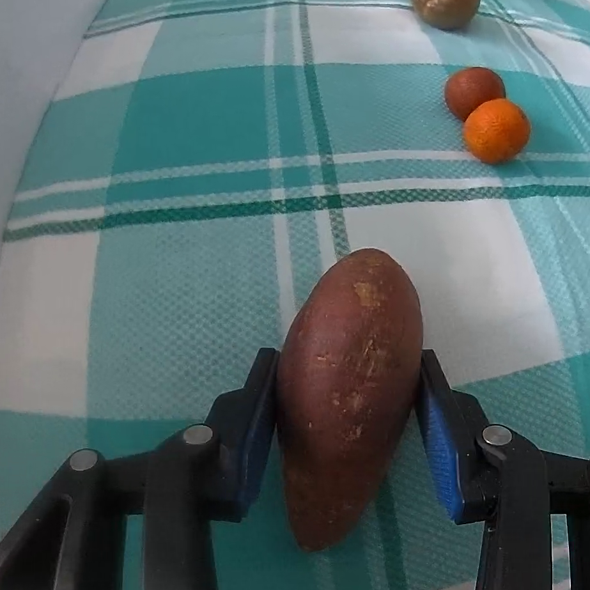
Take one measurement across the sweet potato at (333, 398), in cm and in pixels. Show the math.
Physical size ≈ 3.4 cm
Edge pixels: (277, 391), (409, 409)
Size in the image = √((409 - 277)² + (409 - 391)²) = 133 px
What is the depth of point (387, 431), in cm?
9.1
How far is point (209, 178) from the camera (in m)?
0.155
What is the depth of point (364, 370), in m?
0.091
